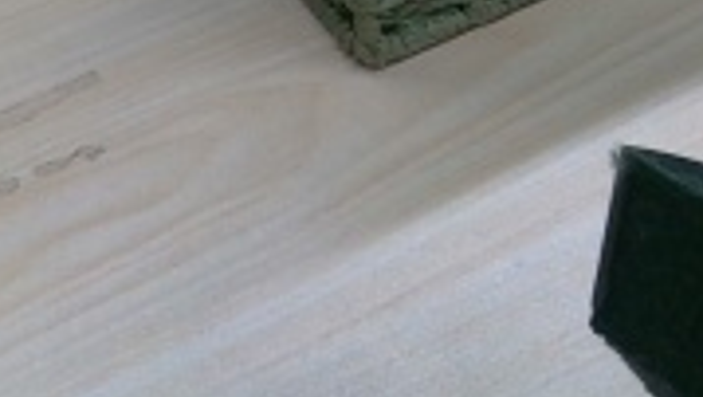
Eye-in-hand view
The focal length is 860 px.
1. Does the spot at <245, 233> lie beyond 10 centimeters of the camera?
yes
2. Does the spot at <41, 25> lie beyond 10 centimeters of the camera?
yes
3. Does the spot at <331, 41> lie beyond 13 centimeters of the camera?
yes
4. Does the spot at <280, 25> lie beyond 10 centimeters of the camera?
yes
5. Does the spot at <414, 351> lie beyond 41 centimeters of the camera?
no
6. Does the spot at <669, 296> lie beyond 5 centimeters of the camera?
yes
